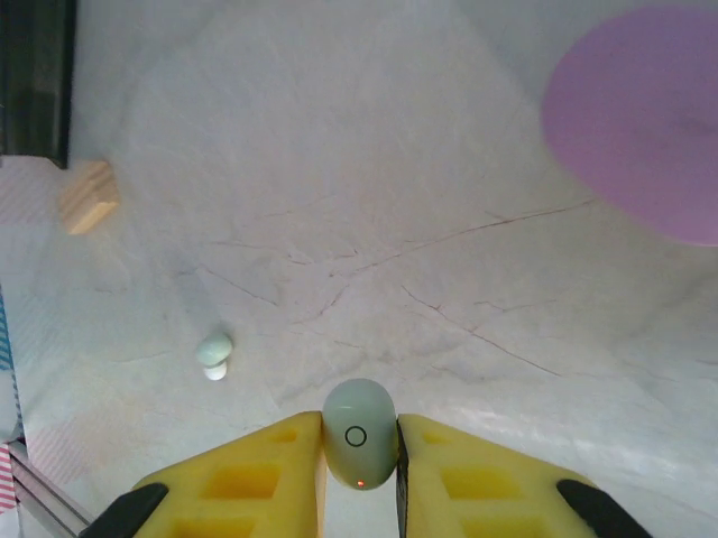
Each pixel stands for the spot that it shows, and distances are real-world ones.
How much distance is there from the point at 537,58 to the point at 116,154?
0.26 meters

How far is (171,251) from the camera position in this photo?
0.26 metres

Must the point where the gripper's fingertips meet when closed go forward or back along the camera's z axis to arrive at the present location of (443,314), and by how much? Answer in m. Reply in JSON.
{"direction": "forward", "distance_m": 0.066}

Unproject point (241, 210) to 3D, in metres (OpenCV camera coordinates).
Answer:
(-0.055, -0.030, 0.217)

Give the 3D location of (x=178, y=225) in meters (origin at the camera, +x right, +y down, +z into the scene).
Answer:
(-0.100, -0.026, 0.251)

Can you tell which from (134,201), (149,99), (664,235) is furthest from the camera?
(134,201)

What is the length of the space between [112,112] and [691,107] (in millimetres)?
300

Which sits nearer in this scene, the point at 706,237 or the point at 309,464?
the point at 309,464

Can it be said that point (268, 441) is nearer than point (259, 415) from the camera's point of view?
Yes

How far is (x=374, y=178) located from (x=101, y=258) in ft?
0.79

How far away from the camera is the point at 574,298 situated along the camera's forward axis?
132 millimetres

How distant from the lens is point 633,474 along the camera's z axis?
0.421 ft

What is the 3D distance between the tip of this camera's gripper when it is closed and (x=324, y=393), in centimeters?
11.0

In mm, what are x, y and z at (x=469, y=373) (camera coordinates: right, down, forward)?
(41, 36, 155)

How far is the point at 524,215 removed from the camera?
0.14 metres

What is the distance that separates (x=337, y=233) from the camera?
18.3 cm

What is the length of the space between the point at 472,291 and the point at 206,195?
0.15 meters

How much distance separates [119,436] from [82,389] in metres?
0.06

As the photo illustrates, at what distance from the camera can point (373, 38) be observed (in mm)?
161

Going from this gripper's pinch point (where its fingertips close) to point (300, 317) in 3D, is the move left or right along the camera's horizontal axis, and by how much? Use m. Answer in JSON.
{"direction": "left", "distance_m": 0.026}

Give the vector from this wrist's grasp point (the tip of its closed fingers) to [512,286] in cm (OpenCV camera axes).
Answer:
(5.0, -3.0, 5.0)

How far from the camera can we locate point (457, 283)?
154mm

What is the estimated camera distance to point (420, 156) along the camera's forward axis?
156 millimetres

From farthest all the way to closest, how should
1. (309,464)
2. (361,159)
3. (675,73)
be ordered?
(361,159)
(675,73)
(309,464)

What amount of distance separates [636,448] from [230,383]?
0.19m

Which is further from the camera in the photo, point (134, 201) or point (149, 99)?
point (134, 201)

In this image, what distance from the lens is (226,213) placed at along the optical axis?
22.4 centimetres
